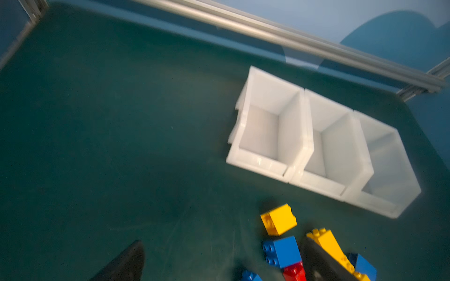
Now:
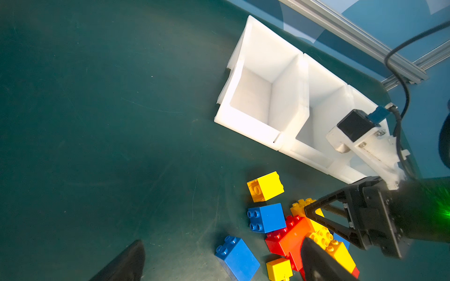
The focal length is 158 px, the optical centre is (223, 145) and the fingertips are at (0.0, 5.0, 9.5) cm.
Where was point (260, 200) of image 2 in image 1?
[274, 233]
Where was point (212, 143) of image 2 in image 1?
[225, 181]
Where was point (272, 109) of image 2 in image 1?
[280, 142]
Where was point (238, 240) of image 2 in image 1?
[254, 276]
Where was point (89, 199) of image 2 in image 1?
[126, 241]
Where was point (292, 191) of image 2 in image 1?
[306, 221]
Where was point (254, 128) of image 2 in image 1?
[264, 164]
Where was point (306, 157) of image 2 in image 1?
[316, 187]
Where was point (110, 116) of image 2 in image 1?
[140, 167]
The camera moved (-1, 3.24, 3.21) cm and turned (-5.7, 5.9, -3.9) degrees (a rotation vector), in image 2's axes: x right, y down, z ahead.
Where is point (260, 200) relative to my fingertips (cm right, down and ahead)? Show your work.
Same point in image 1: (274, 233)
Lens distortion: small, but non-square pixels can throw off triangulation
Depth by eye ≈ 23.3 cm
Right of the camera ≈ 5.6 cm
Down from the camera ≈ 7.5 cm
Offset = (right, down, depth) − fingertips = (5.6, 7.5, 23.3) − (0.0, 5.0, 9.5) = (5.6, 2.5, 13.8) cm
Would the fingertips close on that exact spot? no
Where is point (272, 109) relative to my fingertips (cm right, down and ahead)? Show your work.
Same point in image 1: (280, 142)
Lens distortion: small, but non-square pixels can throw off triangulation
Depth by eye ≈ 31.0 cm
Right of the camera ≈ 9.7 cm
Down from the camera ≈ -6.7 cm
Offset = (right, down, depth) − fingertips = (9.7, -6.7, 31.0) − (0.0, 5.0, 9.5) = (9.7, -11.7, 21.5) cm
Would the fingertips close on that exact spot? no
